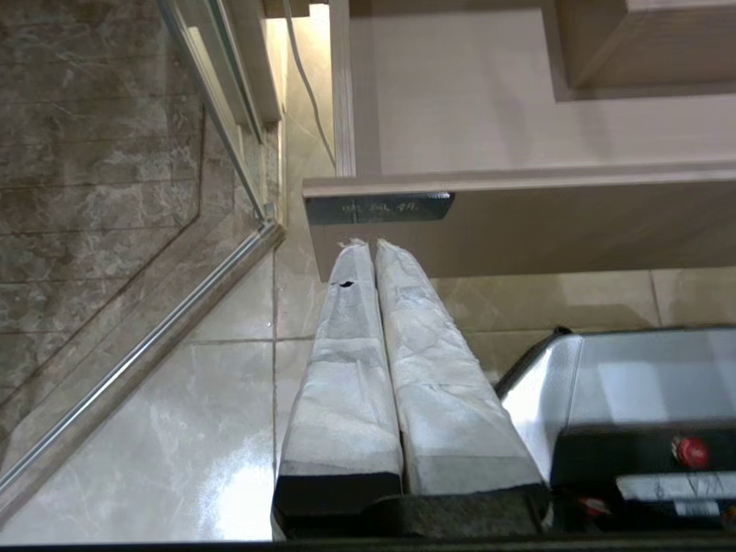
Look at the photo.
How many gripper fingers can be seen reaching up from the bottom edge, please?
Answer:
Two gripper fingers
Of the surface at (215, 105) and the surface at (162, 243), which lies nearer to the camera?
Answer:
the surface at (215, 105)
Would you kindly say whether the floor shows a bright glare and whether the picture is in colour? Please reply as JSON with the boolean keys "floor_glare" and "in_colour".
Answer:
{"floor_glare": true, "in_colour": true}
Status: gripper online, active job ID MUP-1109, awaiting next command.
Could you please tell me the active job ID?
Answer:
MUP-1109
How far does the surface at (228, 247) lie from the point of view of this shot, in cm? A rough figure will do.
Answer:
70 centimeters
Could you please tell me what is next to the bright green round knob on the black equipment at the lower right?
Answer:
The round knob there is red, not green, and a white label is next to it.
Which has the larger distance to the camera, the surface at (240, 245) or the surface at (602, 413)?
Answer:
the surface at (240, 245)
Looking at this photo, what's the depth of the label plate at (379, 208), in cm? A rough figure will do.
Answer:
32 centimeters
